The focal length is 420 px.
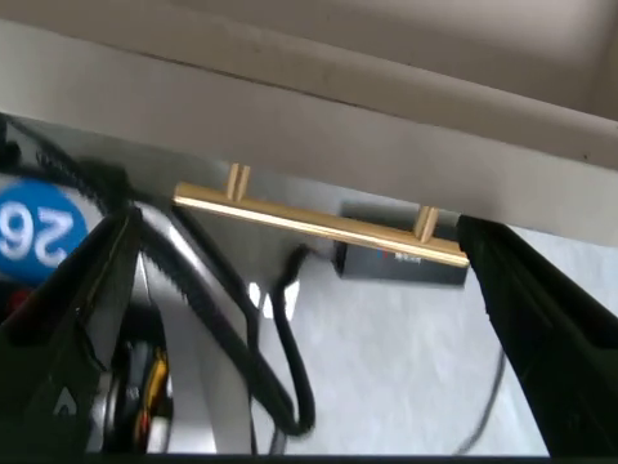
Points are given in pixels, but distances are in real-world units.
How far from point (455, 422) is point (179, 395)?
580mm

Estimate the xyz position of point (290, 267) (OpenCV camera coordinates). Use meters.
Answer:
(-0.031, 0.056, 0.671)

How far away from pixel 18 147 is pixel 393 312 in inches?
22.86

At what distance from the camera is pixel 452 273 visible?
69.0cm

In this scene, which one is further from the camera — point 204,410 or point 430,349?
point 430,349

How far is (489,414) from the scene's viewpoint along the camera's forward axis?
822mm

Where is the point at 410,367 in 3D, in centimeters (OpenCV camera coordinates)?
(17.5, 23.9, 76.0)

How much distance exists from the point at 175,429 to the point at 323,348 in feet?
1.022

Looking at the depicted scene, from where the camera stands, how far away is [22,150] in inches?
15.05

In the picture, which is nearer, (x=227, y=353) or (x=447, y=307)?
(x=227, y=353)

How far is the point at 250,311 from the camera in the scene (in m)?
0.460

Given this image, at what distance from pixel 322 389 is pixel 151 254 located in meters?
0.473

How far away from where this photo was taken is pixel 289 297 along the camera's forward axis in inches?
26.96

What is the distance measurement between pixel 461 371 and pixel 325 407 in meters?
0.252

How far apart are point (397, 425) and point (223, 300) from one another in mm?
537

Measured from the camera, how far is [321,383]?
2.439 ft

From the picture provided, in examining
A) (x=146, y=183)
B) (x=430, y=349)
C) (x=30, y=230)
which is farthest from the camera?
(x=430, y=349)

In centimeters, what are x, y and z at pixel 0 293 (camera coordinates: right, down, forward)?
(-30.3, 6.0, 38.8)

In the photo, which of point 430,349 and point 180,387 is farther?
point 430,349

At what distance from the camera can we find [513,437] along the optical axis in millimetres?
846

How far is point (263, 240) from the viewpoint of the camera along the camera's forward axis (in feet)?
2.157

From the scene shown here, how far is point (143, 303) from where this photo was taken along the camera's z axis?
1.332ft

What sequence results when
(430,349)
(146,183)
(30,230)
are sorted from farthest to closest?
(430,349) > (146,183) > (30,230)
